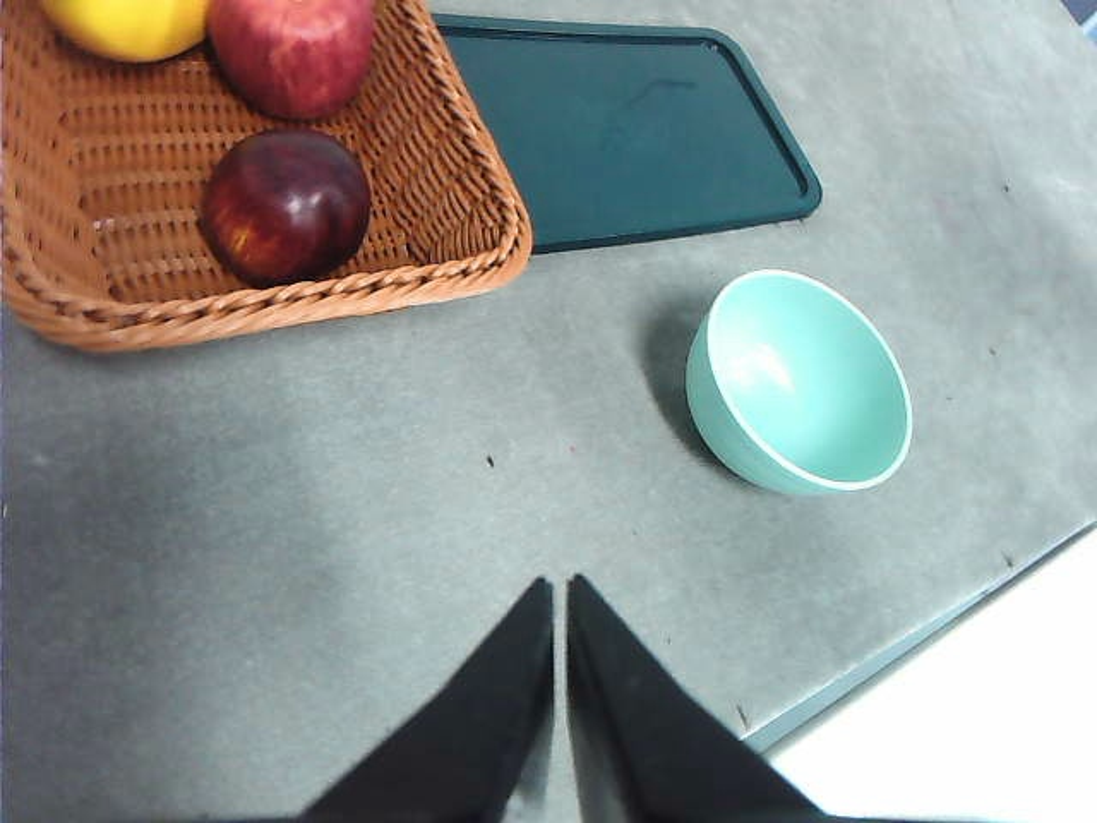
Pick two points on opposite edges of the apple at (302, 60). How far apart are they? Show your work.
Real size ≈ 6.5 cm
Edge pixels: (218, 60), (371, 60)
Apparent size = 371 - 218 = 153 px
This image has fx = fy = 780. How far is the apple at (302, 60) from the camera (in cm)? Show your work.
Depth = focal length * real size / apparent size = 780 * 6.5 / 153 = 33.1 cm
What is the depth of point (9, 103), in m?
0.291
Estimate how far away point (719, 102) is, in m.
0.544
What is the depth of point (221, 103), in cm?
36.7
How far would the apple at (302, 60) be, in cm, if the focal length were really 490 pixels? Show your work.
Depth = focal length * real size / apparent size = 490 * 6.5 / 153 = 20.8 cm
